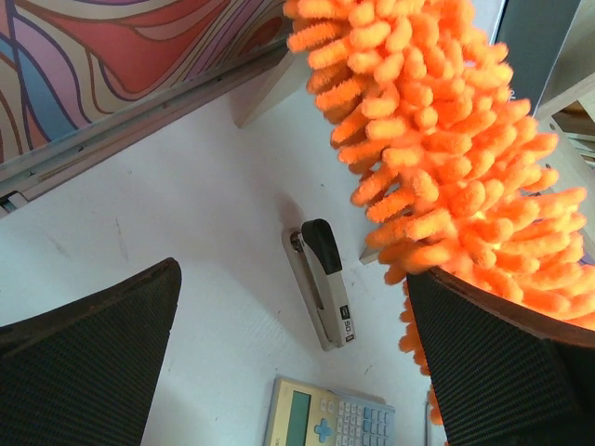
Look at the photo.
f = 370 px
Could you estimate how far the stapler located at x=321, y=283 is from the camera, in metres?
0.413
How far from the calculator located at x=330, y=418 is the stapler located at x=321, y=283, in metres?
0.140
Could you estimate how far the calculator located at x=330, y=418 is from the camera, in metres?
0.378
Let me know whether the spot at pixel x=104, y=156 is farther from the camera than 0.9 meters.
no
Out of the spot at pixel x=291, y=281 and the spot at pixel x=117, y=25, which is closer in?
spot at pixel x=117, y=25
